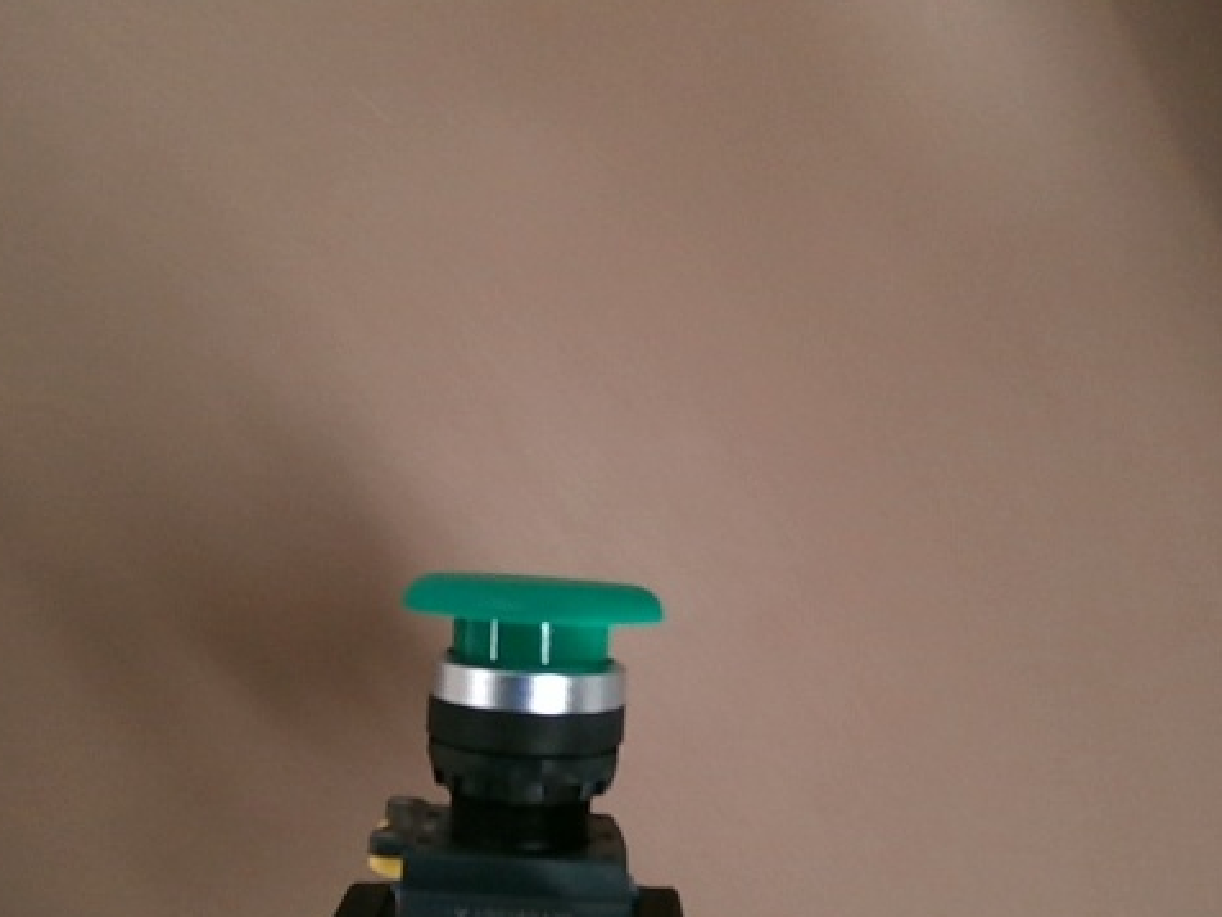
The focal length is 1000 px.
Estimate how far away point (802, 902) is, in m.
0.342
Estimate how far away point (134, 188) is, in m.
0.296
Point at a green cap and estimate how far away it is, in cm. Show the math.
Position in the image: (512, 620)
Edge pixels: (530, 667), (535, 575)
Size in pixels = √((535 − 530)² + (667 − 575)²) = 92 px
Physical size ≈ 1.3 cm
Distance = focal length × physical size ÷ size in pixels = 1000 × 1.3 ÷ 92 = 14.1 cm
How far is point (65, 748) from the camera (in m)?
0.303
